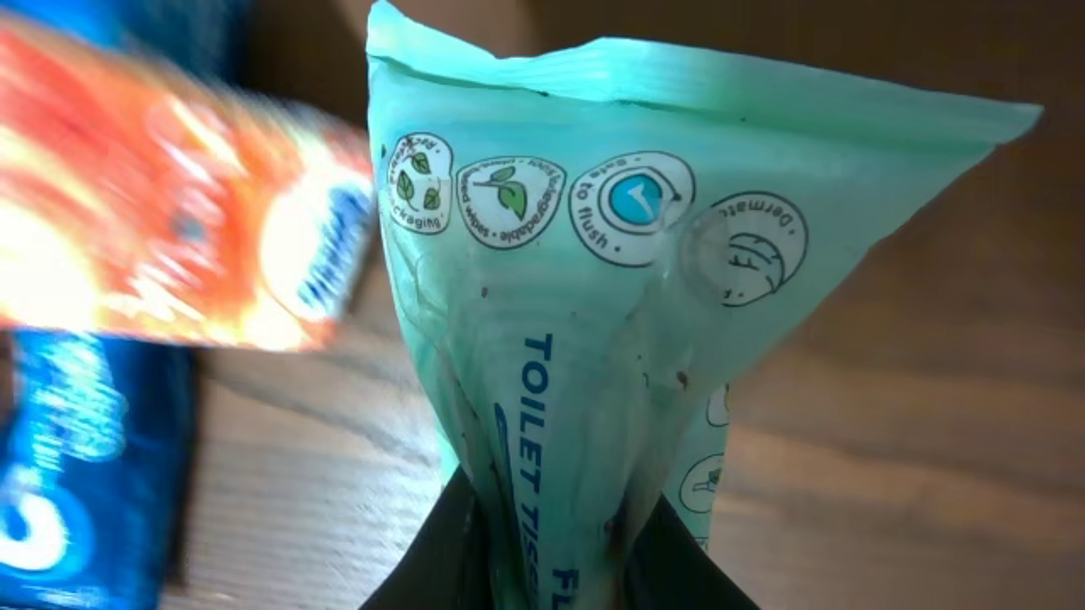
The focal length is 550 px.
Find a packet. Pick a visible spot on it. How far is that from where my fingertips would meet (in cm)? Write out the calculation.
Where the fingertips would meet: pixel (536, 504), depth ≈ 9.5 cm
Packet: pixel (187, 205), depth ≈ 10.5 cm
Ahead = object depth − fingertip depth = 10.5 − 9.5 = 1.0 cm
Right of the fingertips ≈ -6.7 cm
Down from the fingertips ≈ -5.3 cm
Distance = √(ahead² + right² + down²) = √(1.0² + (-6.7)² + (-5.3)²) = 8.6 cm
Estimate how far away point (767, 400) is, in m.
0.148
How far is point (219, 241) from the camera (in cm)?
11.1
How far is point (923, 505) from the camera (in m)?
0.149
